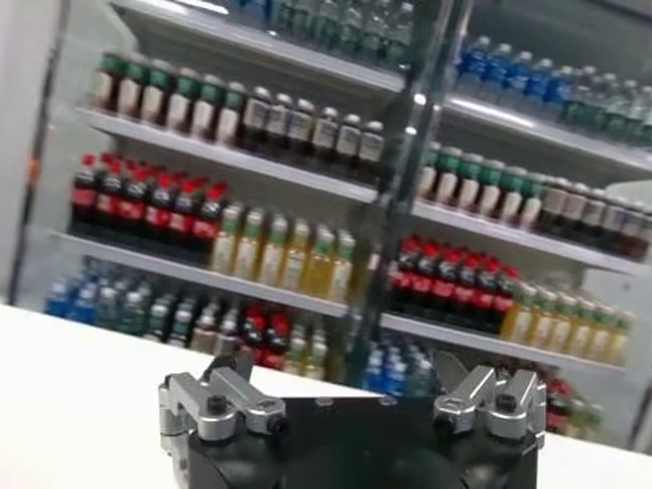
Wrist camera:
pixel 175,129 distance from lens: 128cm
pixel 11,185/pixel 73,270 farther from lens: Pixel 11,185
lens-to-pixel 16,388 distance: 41cm
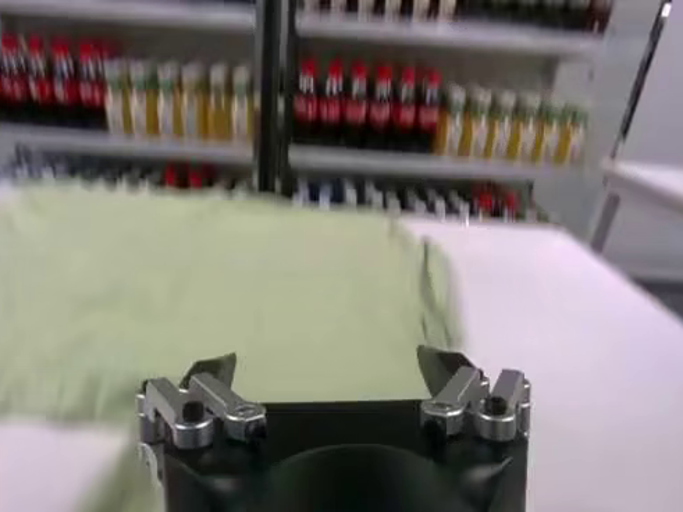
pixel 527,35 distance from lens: 127cm
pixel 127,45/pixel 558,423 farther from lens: Pixel 127,45
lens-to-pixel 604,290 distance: 41cm
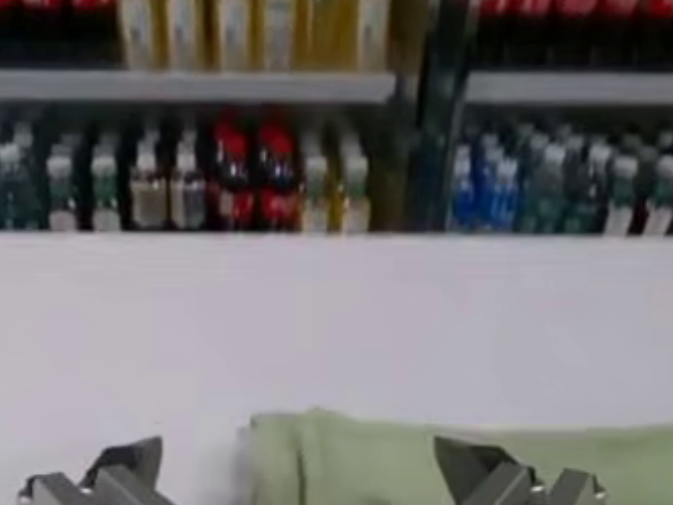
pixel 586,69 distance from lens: 115cm
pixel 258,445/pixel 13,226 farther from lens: Pixel 13,226
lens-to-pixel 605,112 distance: 143cm
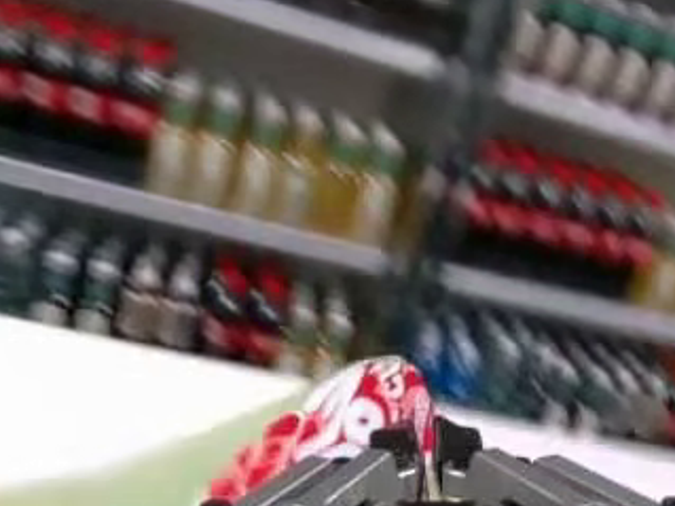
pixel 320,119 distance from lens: 129cm
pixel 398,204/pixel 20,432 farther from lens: Pixel 398,204
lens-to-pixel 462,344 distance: 137cm
